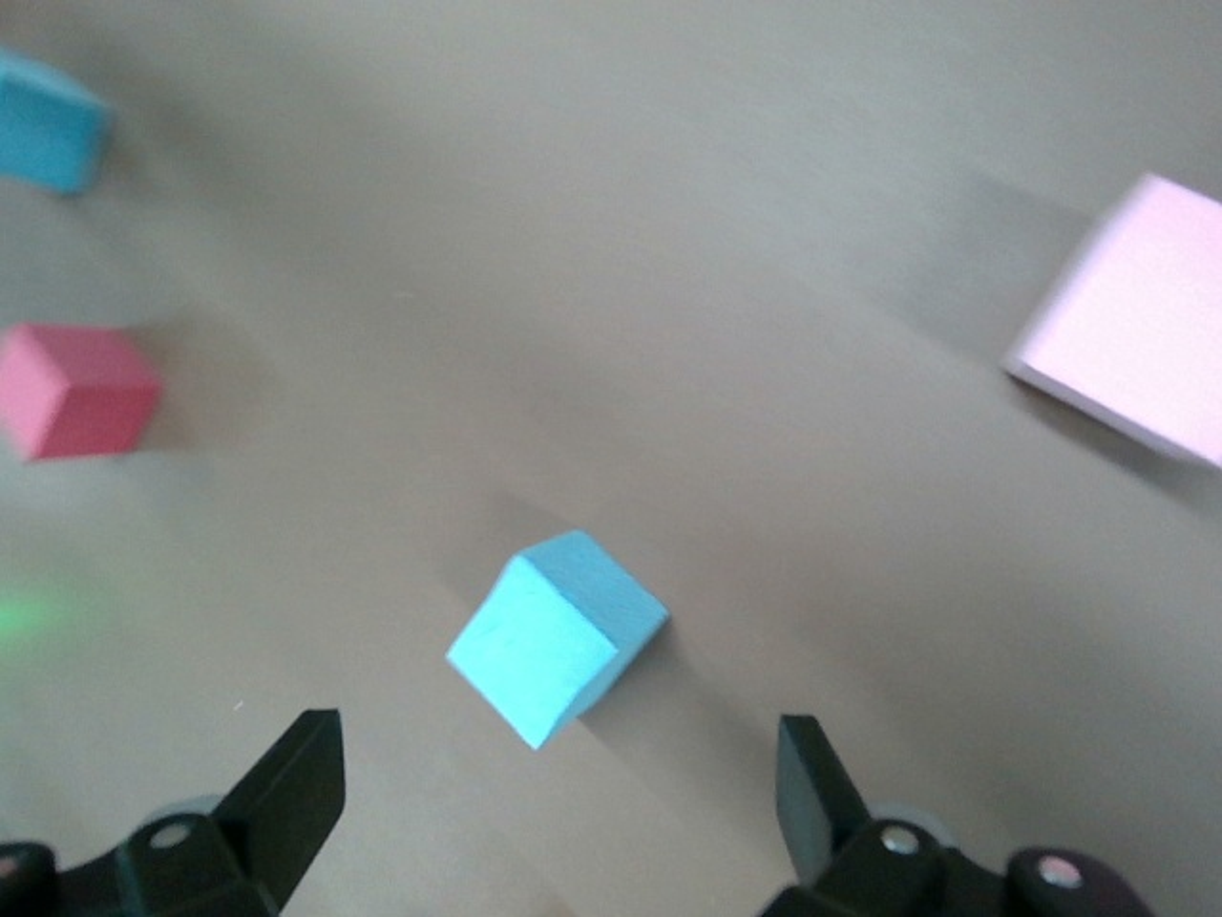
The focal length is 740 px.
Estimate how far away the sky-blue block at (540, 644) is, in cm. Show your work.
Physical span ≈ 8.4 cm
Opposite edges: (487, 700), (618, 563)
Span in the image = √((618 − 487)² + (700 − 563)²) = 190 px
Distance from the camera = focal length × physical span ÷ span in the image = 740 × 8.4 ÷ 190 = 32.7 cm
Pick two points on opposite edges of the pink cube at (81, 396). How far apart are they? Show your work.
Physical span ≈ 8.2 cm
Opposite edges: (81, 327), (81, 455)
Span in the image = 455 − 327 = 128 px
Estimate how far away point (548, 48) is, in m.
0.346
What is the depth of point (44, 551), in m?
0.541
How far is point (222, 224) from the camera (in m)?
0.441
